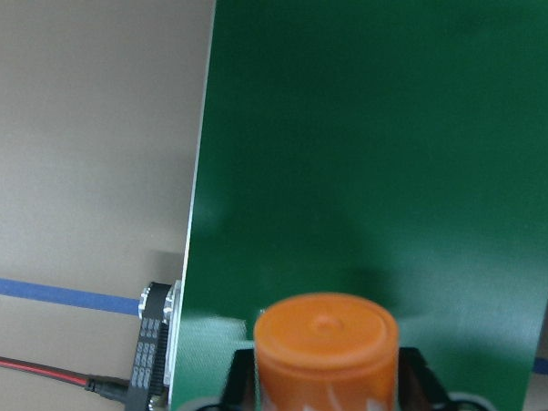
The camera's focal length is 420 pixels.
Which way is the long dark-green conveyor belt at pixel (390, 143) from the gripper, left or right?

right

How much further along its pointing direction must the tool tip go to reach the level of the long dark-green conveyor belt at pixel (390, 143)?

17 mm

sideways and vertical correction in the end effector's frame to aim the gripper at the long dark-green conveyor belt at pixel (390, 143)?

right by 26 mm, up by 87 mm

